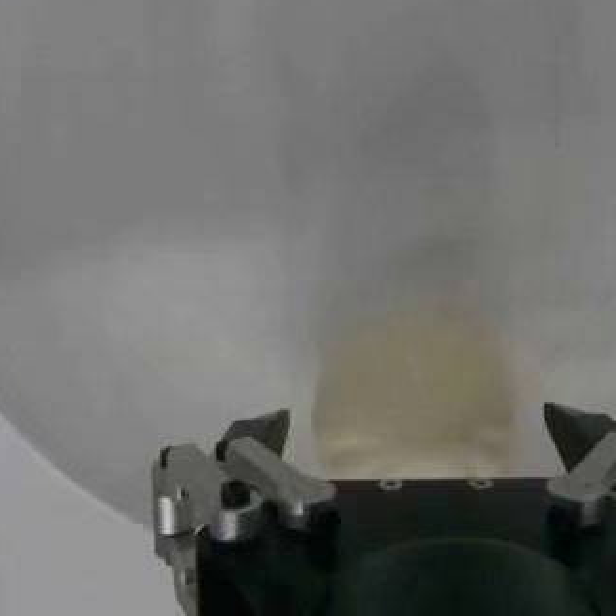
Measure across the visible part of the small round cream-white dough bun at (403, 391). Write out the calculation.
Real size ≈ 7.9 cm
Endpoints: (316, 395), (510, 387)
Size in pixels = √((510 − 316)² + (395 − 387)²) = 194 px
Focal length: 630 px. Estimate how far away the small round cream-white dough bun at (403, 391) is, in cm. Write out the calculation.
Depth = focal length × real size ÷ size in pixels = 630 × 7.9 ÷ 194 = 25.7 cm
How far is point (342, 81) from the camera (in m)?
0.228
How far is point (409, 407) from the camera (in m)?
0.252
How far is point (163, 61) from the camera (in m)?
0.214
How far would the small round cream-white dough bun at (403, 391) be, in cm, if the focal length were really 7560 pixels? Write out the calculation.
Depth = focal length × real size ÷ size in pixels = 7560 × 7.9 ÷ 194 = 307.9 cm
